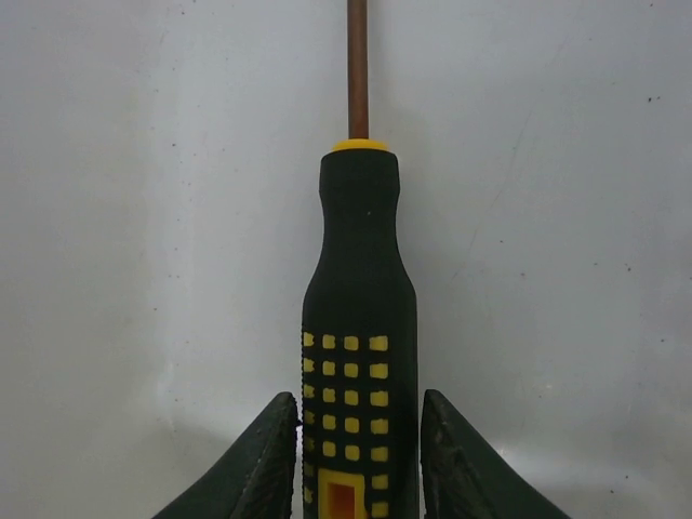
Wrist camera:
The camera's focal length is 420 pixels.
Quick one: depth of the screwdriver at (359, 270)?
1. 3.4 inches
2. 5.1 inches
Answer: 1
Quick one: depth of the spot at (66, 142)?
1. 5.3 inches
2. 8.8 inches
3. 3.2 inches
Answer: 1
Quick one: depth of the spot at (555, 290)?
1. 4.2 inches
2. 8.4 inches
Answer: 1
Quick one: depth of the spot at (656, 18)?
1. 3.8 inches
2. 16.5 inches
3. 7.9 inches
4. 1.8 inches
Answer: 1
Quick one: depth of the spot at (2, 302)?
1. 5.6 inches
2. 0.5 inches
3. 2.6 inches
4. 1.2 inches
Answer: 1
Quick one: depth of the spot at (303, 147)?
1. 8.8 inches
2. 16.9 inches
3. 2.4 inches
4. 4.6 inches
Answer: 4
